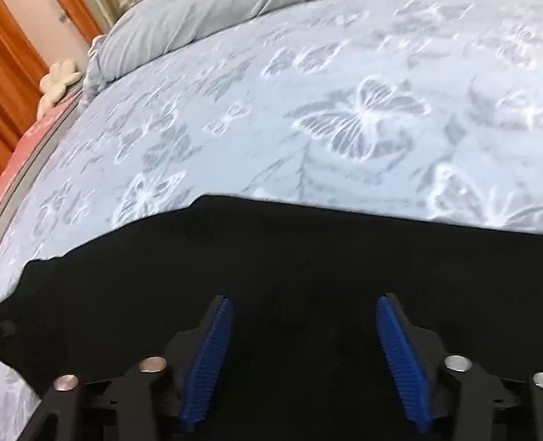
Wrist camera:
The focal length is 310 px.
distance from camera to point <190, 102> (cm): 50.1
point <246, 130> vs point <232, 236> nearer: point <232, 236>
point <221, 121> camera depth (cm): 40.5
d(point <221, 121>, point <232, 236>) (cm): 21.2
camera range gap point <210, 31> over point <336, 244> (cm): 59.4
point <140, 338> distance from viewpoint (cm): 22.8
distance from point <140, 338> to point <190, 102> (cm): 40.3
